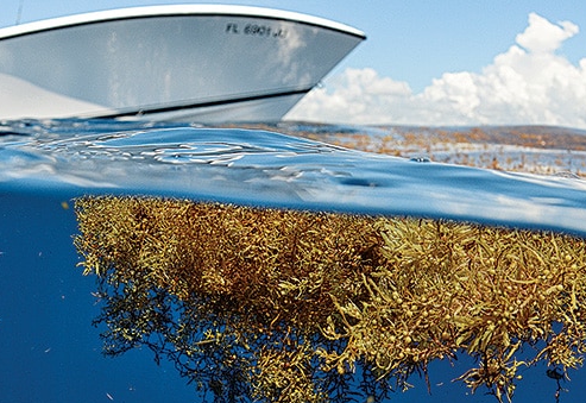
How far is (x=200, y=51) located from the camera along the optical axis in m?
10.1

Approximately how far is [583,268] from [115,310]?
3714mm

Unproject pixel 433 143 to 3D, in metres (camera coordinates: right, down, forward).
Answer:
(2.58, -1.09, 13.73)

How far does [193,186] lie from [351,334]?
9.64 feet

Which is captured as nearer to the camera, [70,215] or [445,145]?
[70,215]

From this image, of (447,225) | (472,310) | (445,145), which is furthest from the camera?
(445,145)

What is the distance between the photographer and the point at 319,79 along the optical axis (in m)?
11.5

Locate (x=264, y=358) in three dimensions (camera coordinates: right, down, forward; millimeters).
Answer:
(-208, 1122, 5206)

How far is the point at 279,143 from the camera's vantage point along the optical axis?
8.29 m

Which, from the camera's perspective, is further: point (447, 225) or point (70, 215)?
point (70, 215)

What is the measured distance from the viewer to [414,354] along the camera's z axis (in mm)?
5058

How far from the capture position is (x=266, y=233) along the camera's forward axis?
17.9 feet

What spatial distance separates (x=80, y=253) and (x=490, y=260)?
3915 mm

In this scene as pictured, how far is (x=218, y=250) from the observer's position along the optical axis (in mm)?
5365

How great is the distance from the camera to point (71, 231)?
31.1 feet

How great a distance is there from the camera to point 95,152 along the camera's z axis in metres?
8.05

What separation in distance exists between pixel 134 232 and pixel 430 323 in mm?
2472

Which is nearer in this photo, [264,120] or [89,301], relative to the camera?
[89,301]

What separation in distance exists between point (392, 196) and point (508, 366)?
7.16 ft

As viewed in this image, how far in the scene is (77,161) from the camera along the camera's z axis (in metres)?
7.78

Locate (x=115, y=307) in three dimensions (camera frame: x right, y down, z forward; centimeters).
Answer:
(-145, 87, 585)

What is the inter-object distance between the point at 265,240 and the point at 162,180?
2307mm

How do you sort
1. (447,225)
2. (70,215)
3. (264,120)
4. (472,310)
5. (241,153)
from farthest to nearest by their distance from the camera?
1. (264,120)
2. (70,215)
3. (241,153)
4. (447,225)
5. (472,310)
